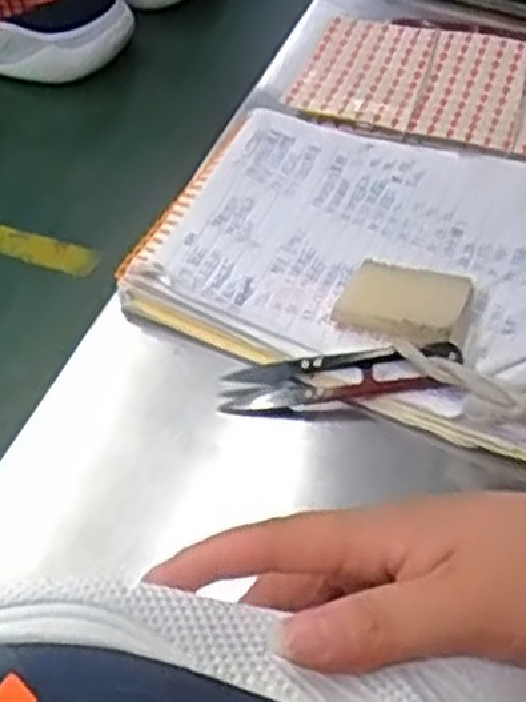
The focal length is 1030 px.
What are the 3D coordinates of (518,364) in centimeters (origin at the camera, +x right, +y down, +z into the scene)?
(10.8, 0.5, 44.6)

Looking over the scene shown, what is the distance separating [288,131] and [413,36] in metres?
0.11

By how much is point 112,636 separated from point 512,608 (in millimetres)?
112

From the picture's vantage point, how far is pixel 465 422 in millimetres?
432

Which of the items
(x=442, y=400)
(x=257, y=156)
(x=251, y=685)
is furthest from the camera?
(x=257, y=156)

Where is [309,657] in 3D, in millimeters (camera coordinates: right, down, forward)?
(13, 84, 292)

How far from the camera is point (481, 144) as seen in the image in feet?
1.81

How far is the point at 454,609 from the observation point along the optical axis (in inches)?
11.61

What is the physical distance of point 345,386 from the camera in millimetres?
453

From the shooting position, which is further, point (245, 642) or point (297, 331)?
point (297, 331)

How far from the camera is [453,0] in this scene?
65.0 centimetres

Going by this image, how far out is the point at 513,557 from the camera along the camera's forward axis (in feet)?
0.98

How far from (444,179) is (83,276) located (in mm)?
196

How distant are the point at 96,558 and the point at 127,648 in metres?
0.12

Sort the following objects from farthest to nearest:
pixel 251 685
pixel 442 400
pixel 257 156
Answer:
pixel 257 156, pixel 442 400, pixel 251 685

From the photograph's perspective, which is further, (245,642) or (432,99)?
(432,99)

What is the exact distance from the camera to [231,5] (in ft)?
2.42

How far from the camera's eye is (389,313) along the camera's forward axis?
461 millimetres

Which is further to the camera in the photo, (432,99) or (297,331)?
(432,99)

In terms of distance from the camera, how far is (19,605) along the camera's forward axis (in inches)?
11.57

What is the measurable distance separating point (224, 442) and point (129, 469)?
0.04m

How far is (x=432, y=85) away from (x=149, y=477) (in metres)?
0.28

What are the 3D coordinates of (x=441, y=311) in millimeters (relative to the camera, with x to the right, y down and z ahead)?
(78, -18, 458)
